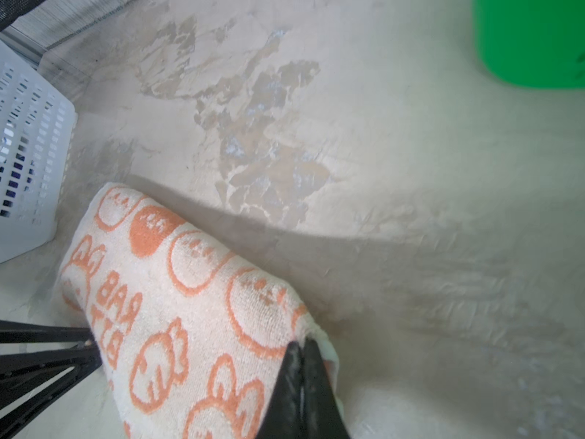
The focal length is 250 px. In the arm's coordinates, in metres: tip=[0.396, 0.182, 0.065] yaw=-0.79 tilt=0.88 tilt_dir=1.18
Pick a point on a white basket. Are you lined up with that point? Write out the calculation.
White basket: at (13, 115)
Going straight down, the gripper lands at: (336, 342)
Gap right in the picture: about -0.334 m
Gap up in the picture: about 0.204 m
Picture right, in the arm's axes = (cos(yaw), sin(yaw)) = (cos(-0.79), sin(-0.79)) = (0.704, -0.710)
Picture up, in the arm's axes = (-sin(yaw), cos(yaw)) = (0.710, 0.704)
Move = gap right * picture right + gap up * picture up = -0.334 * (0.704, -0.710) + 0.204 * (0.710, 0.704) = (-0.090, 0.381) m
Goal = tip + move = (0.396, 0.182) + (-0.090, 0.381) = (0.306, 0.563) m
Distance to move = sqrt((-0.090)^2 + 0.381^2) = 0.391 m
Lined up (within 0.02 m)? 0.391 >= 0.02, so no
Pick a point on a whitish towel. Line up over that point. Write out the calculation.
Whitish towel: at (193, 320)
Going straight down, the gripper lands at: (336, 342)
Gap right in the picture: about -0.074 m
Gap up in the picture: about 0.011 m
Picture right, in the arm's axes = (cos(yaw), sin(yaw)) = (cos(-0.79), sin(-0.79)) = (0.704, -0.710)
Picture up, in the arm's axes = (-sin(yaw), cos(yaw)) = (0.710, 0.704)
Move = gap right * picture right + gap up * picture up = -0.074 * (0.704, -0.710) + 0.011 * (0.710, 0.704) = (-0.044, 0.060) m
Goal = tip + move = (0.396, 0.182) + (-0.044, 0.060) = (0.352, 0.242) m
Distance to move = sqrt((-0.044)^2 + 0.060^2) = 0.074 m
Lined up before the move (within 0.02 m)? 0.074 >= 0.02, so no
